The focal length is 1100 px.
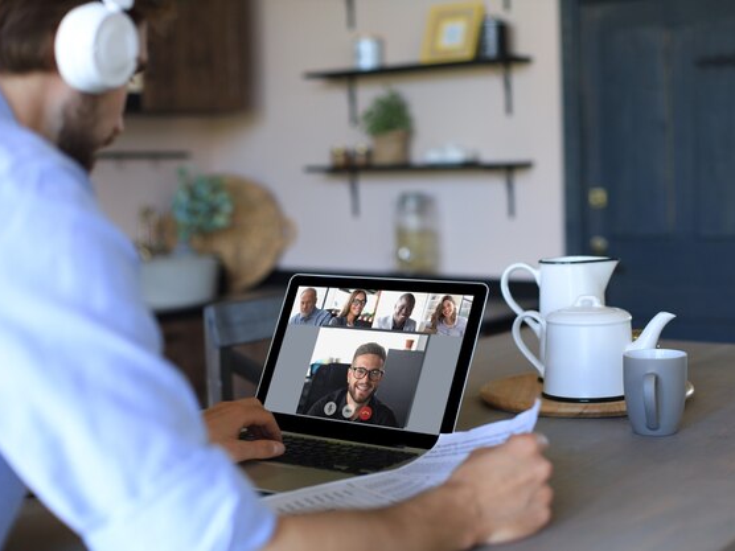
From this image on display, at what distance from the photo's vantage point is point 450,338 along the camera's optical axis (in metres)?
1.30

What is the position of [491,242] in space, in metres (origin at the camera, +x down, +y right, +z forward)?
(-0.12, 0.44, 3.91)

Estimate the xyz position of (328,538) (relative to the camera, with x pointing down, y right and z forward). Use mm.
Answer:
(199, -29, 831)

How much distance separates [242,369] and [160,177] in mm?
2717

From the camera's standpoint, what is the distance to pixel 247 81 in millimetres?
4521

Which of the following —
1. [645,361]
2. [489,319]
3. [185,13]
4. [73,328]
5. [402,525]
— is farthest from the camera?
[185,13]

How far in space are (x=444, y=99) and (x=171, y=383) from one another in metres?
3.33

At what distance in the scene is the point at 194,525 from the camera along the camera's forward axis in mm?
742

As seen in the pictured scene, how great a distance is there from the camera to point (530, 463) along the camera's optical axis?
0.99m

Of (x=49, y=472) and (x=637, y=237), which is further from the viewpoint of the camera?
(x=637, y=237)

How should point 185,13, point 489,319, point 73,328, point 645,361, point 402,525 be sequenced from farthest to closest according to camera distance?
point 185,13, point 489,319, point 645,361, point 402,525, point 73,328

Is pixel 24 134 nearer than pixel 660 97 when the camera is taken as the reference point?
Yes

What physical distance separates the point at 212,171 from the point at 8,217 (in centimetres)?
411

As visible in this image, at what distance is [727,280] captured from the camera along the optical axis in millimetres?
3515

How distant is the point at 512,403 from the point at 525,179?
7.91 feet

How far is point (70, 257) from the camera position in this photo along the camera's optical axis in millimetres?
715

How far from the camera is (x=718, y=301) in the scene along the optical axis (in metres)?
3.53

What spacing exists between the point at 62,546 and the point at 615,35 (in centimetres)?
299

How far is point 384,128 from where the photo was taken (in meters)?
4.03

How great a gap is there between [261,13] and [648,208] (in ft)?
6.06

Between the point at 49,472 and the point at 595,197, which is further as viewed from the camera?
the point at 595,197

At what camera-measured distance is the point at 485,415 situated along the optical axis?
1.47 metres

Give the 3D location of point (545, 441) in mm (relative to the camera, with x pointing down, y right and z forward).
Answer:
(155, 165, 1018)
